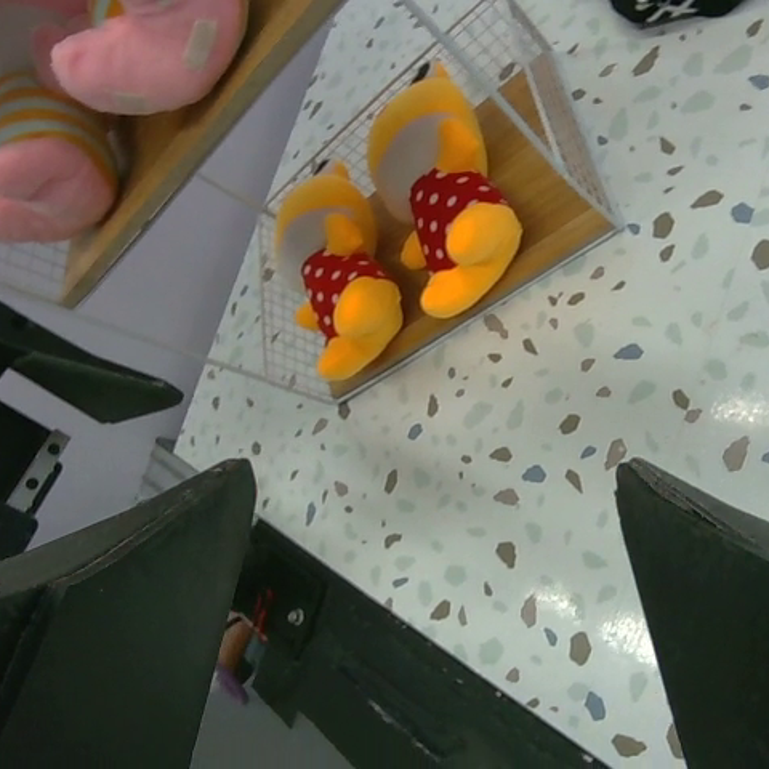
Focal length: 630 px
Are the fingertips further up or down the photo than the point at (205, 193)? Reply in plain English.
In the photo, the fingertips appear further down.
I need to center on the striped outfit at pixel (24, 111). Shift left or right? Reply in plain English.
The answer is left.
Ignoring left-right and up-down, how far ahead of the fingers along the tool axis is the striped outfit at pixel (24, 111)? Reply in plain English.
About 25.9 centimetres, forward only.
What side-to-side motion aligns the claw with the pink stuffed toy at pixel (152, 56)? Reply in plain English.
12.5 centimetres left.
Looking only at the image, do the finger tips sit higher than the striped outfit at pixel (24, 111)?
No.
